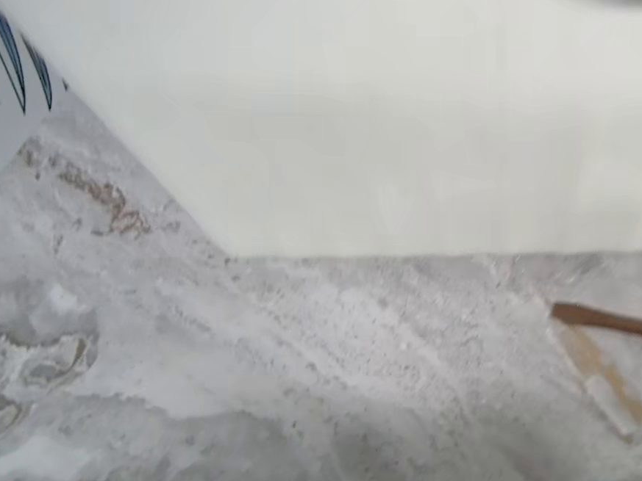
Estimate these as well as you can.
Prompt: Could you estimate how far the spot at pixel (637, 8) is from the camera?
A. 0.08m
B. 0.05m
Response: A

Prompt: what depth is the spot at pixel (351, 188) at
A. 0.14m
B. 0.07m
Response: A

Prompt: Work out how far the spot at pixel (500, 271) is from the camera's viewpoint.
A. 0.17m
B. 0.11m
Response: A

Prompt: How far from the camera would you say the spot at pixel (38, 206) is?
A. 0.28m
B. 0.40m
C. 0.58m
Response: A

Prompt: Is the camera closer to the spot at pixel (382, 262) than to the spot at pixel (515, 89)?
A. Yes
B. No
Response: B

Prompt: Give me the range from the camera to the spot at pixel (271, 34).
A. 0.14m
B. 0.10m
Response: B

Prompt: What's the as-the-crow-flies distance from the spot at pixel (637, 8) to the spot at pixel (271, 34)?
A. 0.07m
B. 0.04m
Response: A

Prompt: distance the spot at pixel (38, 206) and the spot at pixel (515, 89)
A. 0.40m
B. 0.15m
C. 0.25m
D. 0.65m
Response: C

